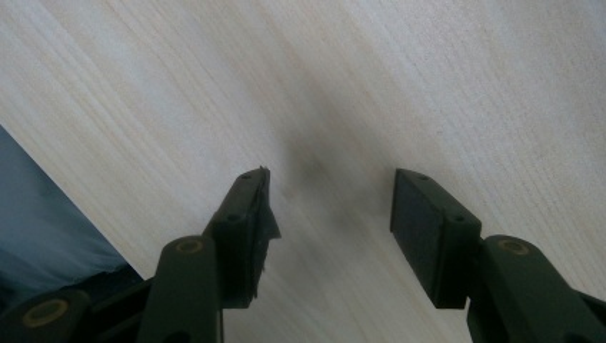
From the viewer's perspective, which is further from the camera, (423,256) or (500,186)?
(500,186)

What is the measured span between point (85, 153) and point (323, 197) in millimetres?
109

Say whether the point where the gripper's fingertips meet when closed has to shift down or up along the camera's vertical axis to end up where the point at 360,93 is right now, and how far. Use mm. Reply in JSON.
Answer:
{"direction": "up", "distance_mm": 36}

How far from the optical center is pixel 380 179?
13.0 centimetres

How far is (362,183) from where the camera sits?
131mm

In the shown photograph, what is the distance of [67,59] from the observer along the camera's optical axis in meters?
0.125

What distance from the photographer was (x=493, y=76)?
113mm

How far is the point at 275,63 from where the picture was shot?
0.389ft

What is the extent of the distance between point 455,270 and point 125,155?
0.135 m

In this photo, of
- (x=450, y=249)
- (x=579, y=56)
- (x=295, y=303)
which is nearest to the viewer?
(x=450, y=249)

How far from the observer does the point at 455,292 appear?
0.072m

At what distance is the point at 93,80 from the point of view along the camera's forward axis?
12.7 centimetres

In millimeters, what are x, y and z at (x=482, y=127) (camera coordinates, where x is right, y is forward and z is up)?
(69, 119, 17)

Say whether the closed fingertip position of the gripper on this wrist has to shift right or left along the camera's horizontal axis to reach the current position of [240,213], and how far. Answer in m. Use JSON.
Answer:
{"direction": "left", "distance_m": 0.023}

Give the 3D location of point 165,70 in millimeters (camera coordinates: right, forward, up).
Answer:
(-55, 123, 40)

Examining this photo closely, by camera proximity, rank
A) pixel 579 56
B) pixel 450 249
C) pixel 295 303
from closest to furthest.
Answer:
pixel 450 249 → pixel 579 56 → pixel 295 303

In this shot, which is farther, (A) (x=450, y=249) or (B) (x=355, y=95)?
(B) (x=355, y=95)

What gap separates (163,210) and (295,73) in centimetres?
8.7

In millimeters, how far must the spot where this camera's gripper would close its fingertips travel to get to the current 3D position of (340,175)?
21

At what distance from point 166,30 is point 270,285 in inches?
4.76

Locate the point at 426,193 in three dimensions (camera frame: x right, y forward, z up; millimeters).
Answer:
(32, 81, -6)

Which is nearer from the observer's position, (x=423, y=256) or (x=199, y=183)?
(x=423, y=256)

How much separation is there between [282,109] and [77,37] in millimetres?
86

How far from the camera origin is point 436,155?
0.408 ft

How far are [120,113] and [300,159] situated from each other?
79mm

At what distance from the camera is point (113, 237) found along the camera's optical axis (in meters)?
0.152

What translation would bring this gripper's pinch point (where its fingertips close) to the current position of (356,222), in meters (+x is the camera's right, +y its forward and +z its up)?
(0.015, 0.025, -0.016)
